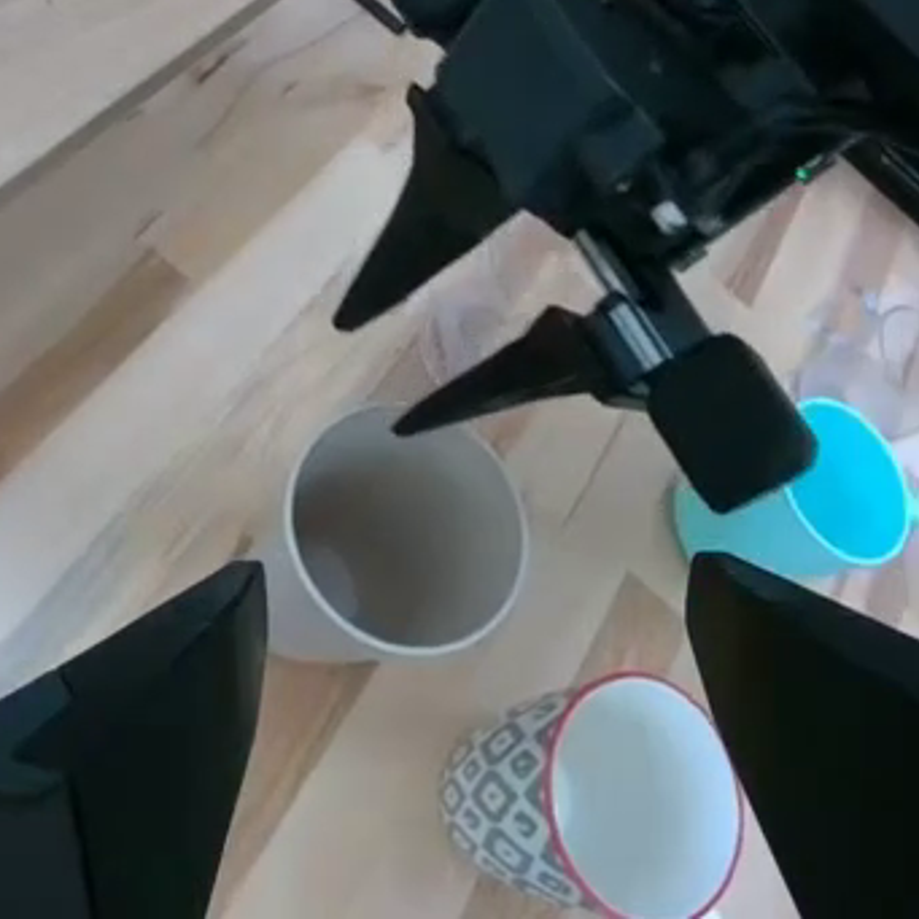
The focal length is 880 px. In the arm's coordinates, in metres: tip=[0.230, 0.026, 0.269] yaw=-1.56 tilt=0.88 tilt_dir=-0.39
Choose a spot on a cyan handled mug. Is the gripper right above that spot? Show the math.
Cyan handled mug: pixel (850, 526)
Spot straight below the gripper: (119, 773)
Offset right in the image ≈ 0.342 m
Offset up in the image ≈ 0.125 m
Image right, in the arm's axes = (cos(yaw), sin(yaw)) = (cos(-1.56), sin(-1.56)) = (0.011, -1.000)
Image up, in the arm's axes = (-sin(yaw), cos(yaw)) = (1.000, 0.011)
Move = offset right * image right + offset up * image up = 0.342 * (0.011, -1.000) + 0.125 * (1.000, 0.011) = (0.129, -0.341) m
New position = tip + move = (0.230, 0.026) + (0.129, -0.341) = (0.359, -0.315) m
Distance to move = sqrt(0.129^2 + (-0.341)^2) = 0.365 m
Lined up (within 0.02 m)? 0.365 >= 0.02, so no
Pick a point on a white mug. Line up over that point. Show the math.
White mug: pixel (394, 551)
Spot straight below the gripper: (119, 773)
Offset right in the image ≈ 0.092 m
Offset up in the image ≈ 0.087 m
Image right, in the arm's axes = (cos(yaw), sin(yaw)) = (cos(-1.56), sin(-1.56)) = (0.011, -1.000)
Image up, in the arm's axes = (-sin(yaw), cos(yaw)) = (1.000, 0.011)
Move = offset right * image right + offset up * image up = 0.092 * (0.011, -1.000) + 0.087 * (1.000, 0.011) = (0.088, -0.091) m
New position = tip + move = (0.230, 0.026) + (0.088, -0.091) = (0.318, -0.065) m
Distance to move = sqrt(0.088^2 + (-0.091)^2) = 0.127 m
Lined up already (within 0.02 m)? 0.127 >= 0.02, so no
